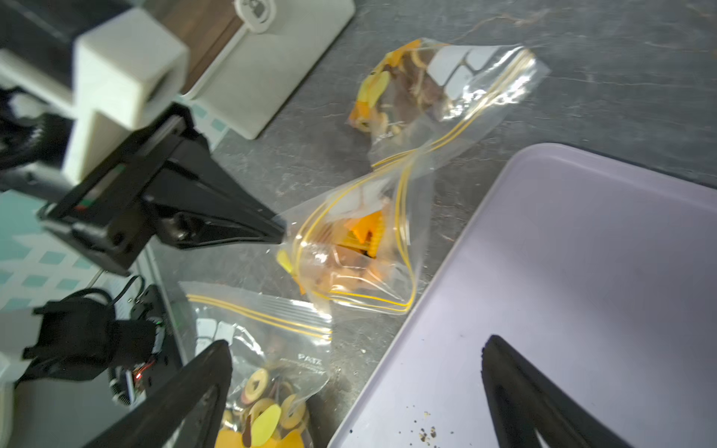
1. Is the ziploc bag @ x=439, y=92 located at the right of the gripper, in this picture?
Yes
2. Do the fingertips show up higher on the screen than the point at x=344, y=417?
Yes
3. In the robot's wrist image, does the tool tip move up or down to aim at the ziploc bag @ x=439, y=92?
Up
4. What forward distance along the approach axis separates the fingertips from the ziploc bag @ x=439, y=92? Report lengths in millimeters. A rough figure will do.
~226 mm
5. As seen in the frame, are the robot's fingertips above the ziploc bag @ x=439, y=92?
No
